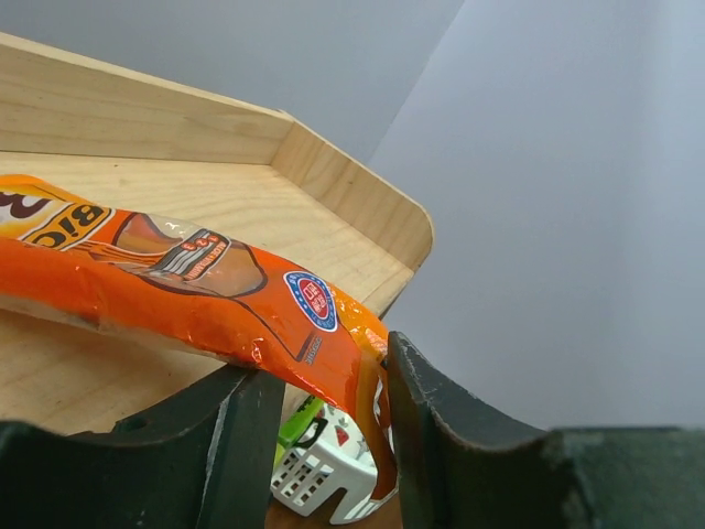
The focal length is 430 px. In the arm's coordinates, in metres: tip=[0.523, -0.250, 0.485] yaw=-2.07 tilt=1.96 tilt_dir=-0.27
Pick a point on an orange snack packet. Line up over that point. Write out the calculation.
Orange snack packet: pixel (152, 280)
Spot straight below the gripper: (335, 338)
Offset right in the image ≈ -0.059 m
Offset up in the image ≈ -0.020 m (as if seen from straight overhead; perspective puts the point's pixel above the landing spot)
Image right, in the arm's axes = (cos(yaw), sin(yaw)) = (cos(-2.07), sin(-2.07)) = (-0.479, -0.878)
Image up, in the arm's axes = (-sin(yaw), cos(yaw)) = (0.878, -0.479)
Move = offset right × image right + offset up × image up = -0.059 × (-0.479, -0.878) + (-0.020) × (0.878, -0.479) = (0.011, 0.061) m
Target = tip + move = (0.523, -0.250) + (0.011, 0.061) = (0.534, -0.189) m
Distance to move = √(0.011² + 0.061²) = 0.062 m
Already lined up (within 0.02 m)? 0.062 ≥ 0.02, so no
